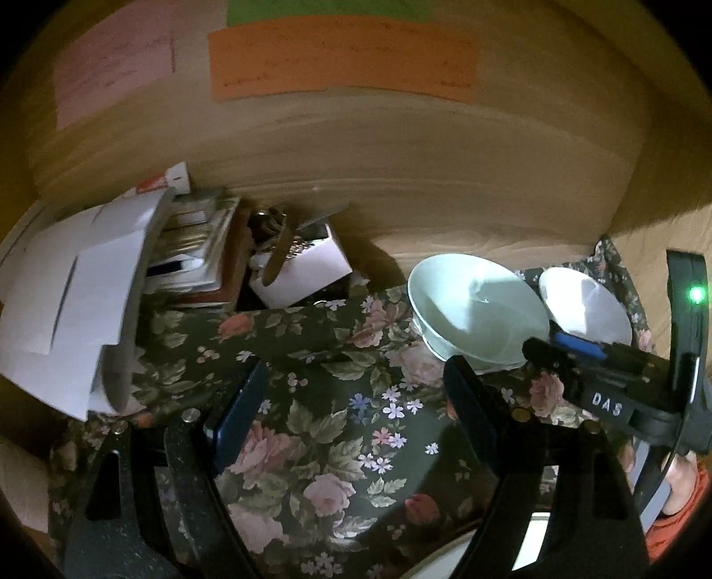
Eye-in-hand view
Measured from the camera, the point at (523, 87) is 16.0 cm away.
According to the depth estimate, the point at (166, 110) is 14.3 cm from the camera.
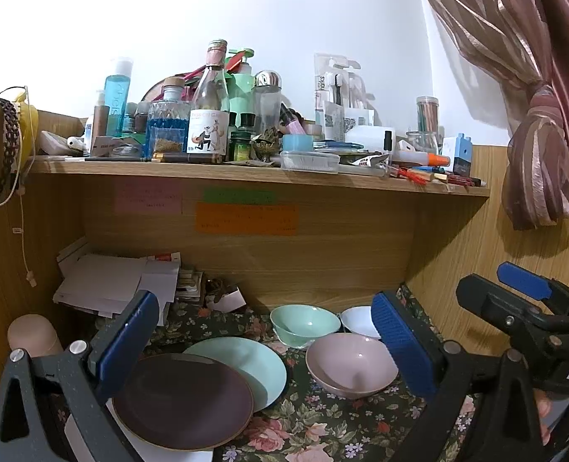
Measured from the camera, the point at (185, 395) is 31.0 cm away.
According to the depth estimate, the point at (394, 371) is 34.3 cm from the camera.
